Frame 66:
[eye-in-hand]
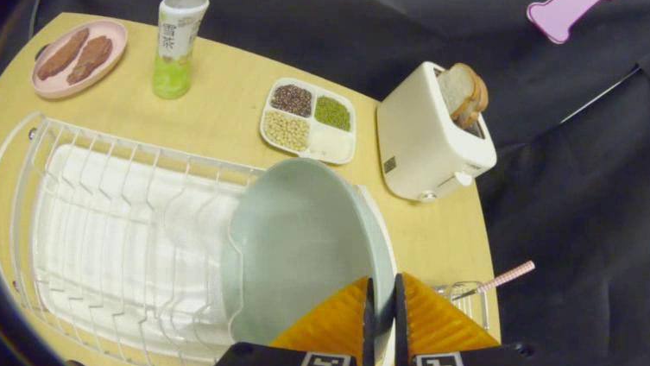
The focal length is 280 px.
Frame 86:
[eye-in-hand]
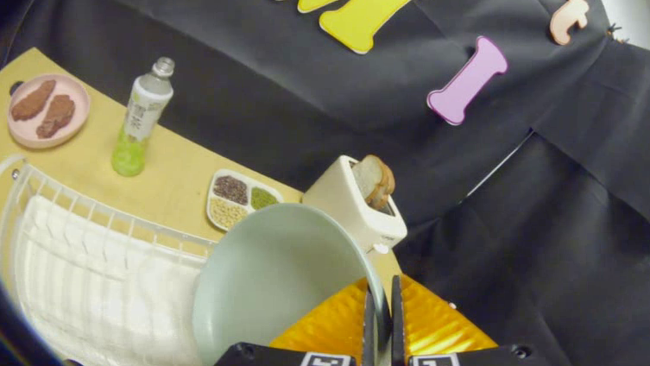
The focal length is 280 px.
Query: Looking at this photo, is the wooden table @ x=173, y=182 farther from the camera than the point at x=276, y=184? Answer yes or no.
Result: No.
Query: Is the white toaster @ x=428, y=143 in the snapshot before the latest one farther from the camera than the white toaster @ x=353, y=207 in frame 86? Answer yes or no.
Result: No.
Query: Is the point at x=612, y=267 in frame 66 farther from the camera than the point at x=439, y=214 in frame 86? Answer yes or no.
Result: No.
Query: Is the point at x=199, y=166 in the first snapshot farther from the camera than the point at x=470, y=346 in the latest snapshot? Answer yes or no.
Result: Yes.
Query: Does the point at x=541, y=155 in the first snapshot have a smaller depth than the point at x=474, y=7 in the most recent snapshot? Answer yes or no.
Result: No.
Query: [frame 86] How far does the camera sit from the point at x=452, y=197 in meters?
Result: 0.940
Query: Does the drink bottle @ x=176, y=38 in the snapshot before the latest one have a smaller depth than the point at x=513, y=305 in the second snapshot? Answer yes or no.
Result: Yes.
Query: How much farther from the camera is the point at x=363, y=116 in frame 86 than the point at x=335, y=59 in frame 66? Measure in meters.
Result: 0.118
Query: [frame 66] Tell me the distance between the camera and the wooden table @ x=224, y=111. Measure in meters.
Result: 0.418
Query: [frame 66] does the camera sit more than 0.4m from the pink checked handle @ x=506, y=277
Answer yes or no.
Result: No.
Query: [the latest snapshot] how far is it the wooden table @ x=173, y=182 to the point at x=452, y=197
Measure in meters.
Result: 0.892
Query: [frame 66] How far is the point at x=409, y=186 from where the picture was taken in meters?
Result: 0.429
